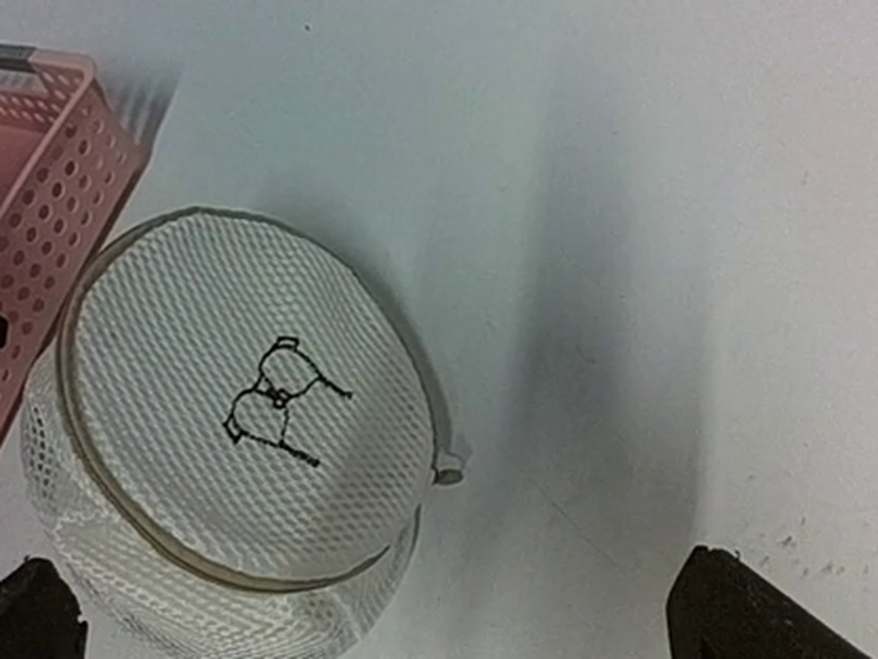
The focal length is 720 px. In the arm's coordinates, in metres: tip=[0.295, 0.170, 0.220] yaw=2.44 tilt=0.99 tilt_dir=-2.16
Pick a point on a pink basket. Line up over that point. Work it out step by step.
Pink basket: pixel (32, 173)
Where the gripper would land: (466, 616)
Offset right in the image ≈ -0.207 m
Offset up in the image ≈ 0.206 m
Image right, in the arm's axes = (cos(yaw), sin(yaw)) = (cos(2.44), sin(2.44)) = (-0.764, 0.645)
Image up, in the arm's axes = (-sin(yaw), cos(yaw)) = (-0.645, -0.764)
Move = offset right × image right + offset up × image up = -0.207 × (-0.764, 0.645) + 0.206 × (-0.645, -0.764) = (0.025, -0.291) m
Goal = tip + move = (0.295, 0.170) + (0.025, -0.291) = (0.320, -0.121) m
Distance to move = √(0.025² + (-0.291)²) = 0.292 m
Lined up before the move (within 0.02 m)? 0.292 ≥ 0.02, so no
